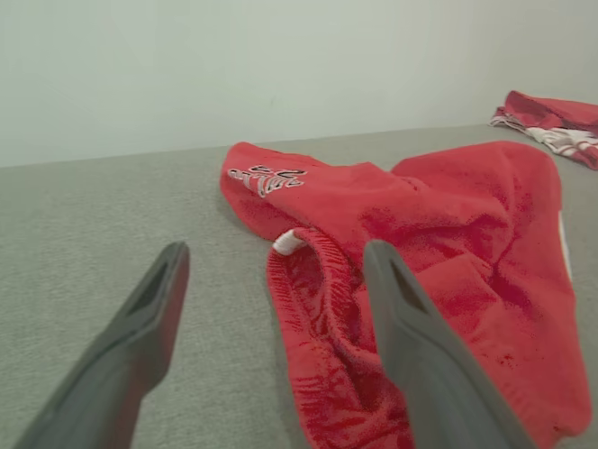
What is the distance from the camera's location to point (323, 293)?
226 mm

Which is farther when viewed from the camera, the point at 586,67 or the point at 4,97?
the point at 586,67

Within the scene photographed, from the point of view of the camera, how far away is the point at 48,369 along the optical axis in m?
0.20

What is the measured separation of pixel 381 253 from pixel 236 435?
13.0 cm

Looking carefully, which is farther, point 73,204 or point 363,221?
point 73,204

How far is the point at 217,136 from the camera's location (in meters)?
0.65

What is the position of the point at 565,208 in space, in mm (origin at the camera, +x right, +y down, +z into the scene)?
(225, -13, 378)

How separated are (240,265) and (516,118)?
0.47 metres

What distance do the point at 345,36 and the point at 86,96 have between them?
1.228 ft

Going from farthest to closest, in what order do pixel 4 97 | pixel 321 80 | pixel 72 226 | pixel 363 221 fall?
pixel 321 80
pixel 4 97
pixel 72 226
pixel 363 221

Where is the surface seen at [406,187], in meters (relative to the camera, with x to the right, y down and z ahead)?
(0.061, -0.020, 0.251)

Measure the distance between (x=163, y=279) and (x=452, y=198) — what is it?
20.0cm

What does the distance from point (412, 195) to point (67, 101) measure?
498 millimetres

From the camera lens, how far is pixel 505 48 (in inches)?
29.83

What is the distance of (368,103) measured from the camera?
0.72 m

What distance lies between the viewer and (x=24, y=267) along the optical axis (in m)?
0.26

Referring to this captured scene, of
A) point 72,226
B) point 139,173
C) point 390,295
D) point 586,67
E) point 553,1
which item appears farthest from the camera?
point 586,67

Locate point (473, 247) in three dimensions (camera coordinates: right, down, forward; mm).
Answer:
(98, 13, 250)

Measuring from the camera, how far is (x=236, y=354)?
0.22 metres

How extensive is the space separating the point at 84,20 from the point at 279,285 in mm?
466

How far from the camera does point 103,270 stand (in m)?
0.27

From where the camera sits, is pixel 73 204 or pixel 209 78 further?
pixel 209 78

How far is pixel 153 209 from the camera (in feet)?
1.09
